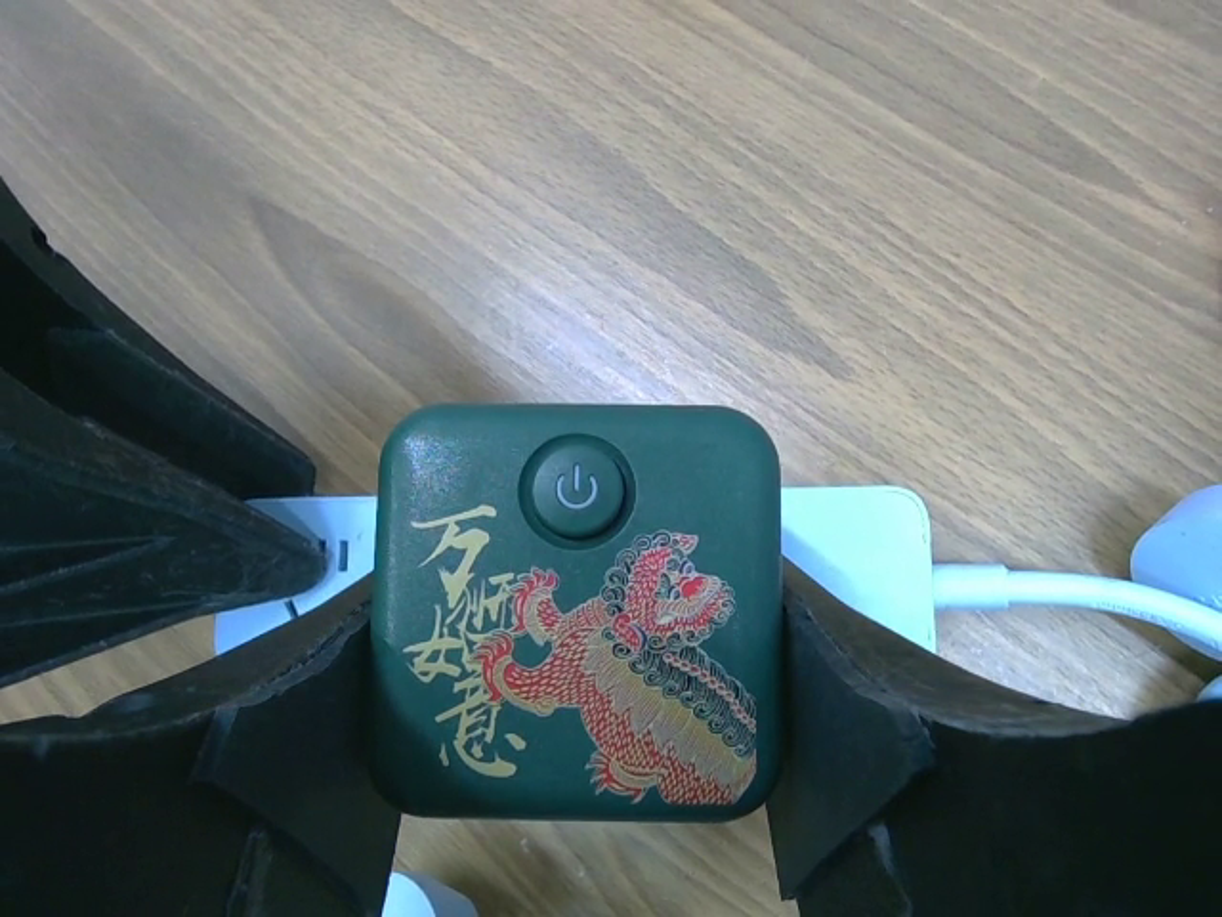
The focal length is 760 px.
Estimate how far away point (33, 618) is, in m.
0.14
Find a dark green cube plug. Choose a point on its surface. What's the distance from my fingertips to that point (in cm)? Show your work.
Where the fingertips would meet: pixel (588, 562), depth: about 14.9 cm
Dark green cube plug: pixel (579, 572), depth: about 10.2 cm
Forward = object depth - fingertip depth = 10.2 - 14.9 = -4.7 cm
Right of the fingertips: about 0.0 cm
Down from the fingertips: about -0.5 cm
Total distance = sqrt(forward^2 + right^2 + down^2) = sqrt((-4.7)^2 + 0.0^2 + (-0.5)^2) = 4.7 cm
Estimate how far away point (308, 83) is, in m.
0.25
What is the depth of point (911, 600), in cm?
15.8
